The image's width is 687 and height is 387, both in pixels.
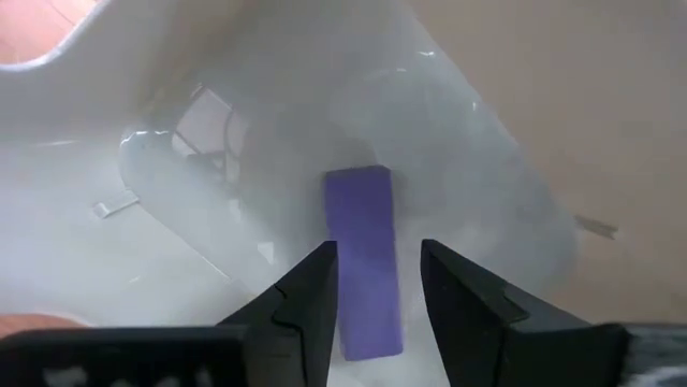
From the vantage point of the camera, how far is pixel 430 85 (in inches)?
5.59

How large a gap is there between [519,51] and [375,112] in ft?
0.194

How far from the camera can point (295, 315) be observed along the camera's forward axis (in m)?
0.062

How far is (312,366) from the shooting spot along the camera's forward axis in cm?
7.0

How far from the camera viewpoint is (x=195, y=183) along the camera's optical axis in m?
0.138

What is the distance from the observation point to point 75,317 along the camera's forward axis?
142mm

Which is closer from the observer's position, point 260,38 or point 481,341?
point 481,341

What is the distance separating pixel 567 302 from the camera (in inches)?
6.67

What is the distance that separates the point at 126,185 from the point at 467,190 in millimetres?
141

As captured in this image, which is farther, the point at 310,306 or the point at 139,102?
the point at 139,102

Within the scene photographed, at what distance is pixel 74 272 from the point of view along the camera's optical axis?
0.138 meters

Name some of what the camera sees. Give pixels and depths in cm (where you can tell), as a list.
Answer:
- purple block (365,258): 13.5 cm
- clear tray (215,161)

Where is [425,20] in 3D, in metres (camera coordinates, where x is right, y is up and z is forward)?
(0.029, 0.067, 0.133)

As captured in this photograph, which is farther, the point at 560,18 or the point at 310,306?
the point at 560,18

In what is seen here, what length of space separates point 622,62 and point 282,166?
0.139m

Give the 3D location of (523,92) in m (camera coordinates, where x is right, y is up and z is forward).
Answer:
(0.068, 0.040, 0.137)

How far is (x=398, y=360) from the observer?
168mm

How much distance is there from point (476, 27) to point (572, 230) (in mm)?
105
